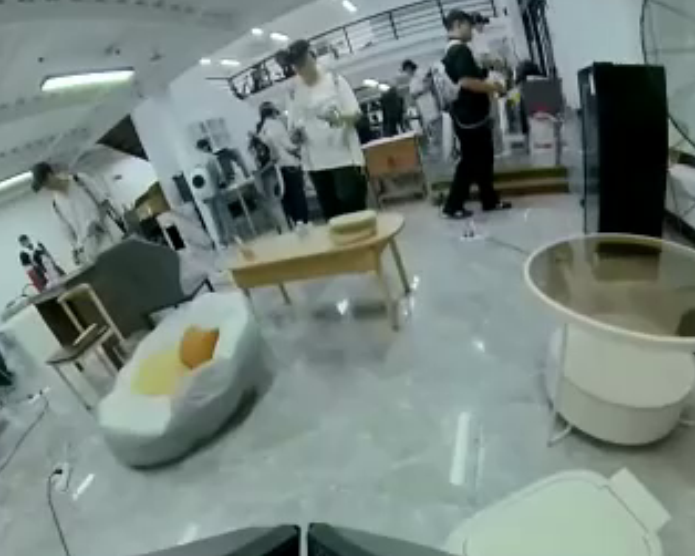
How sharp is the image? The image is rather soft and blurry, with little fine detail.
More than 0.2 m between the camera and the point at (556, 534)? yes
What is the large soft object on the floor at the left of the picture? It is a pale bean bag seat.
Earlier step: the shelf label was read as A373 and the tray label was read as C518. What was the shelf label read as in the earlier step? The shelf label was read as A373.
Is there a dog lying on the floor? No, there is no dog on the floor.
